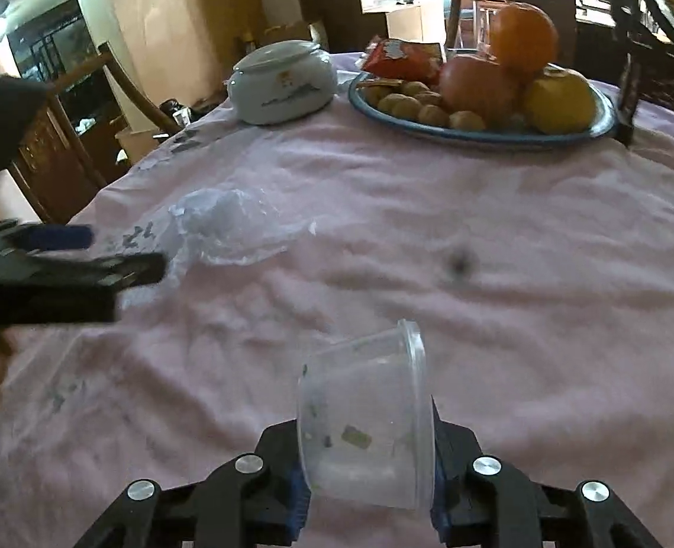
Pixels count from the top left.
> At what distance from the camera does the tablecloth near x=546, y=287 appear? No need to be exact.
about 0.18 meters
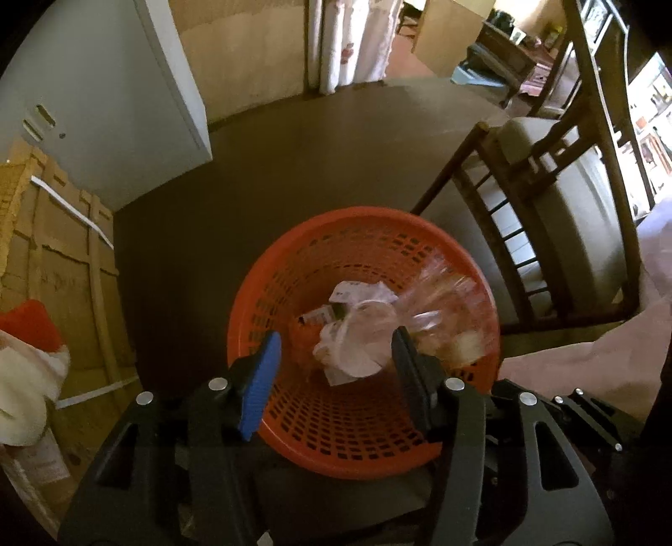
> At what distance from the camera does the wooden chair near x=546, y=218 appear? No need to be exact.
about 0.37 meters
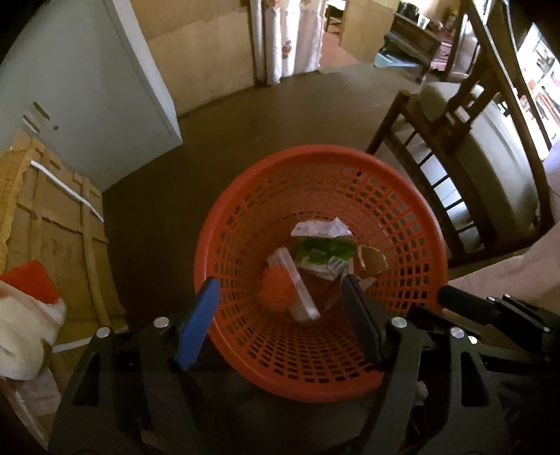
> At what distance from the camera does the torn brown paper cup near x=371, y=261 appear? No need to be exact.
about 0.23 meters
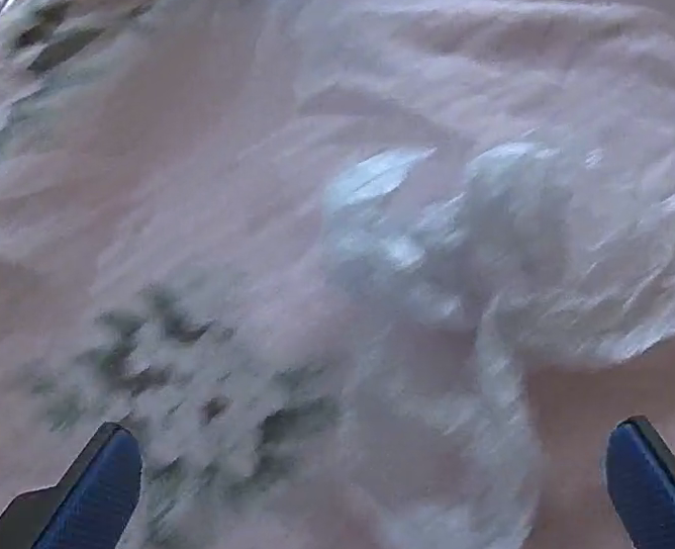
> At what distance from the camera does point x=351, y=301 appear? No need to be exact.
about 0.17 meters
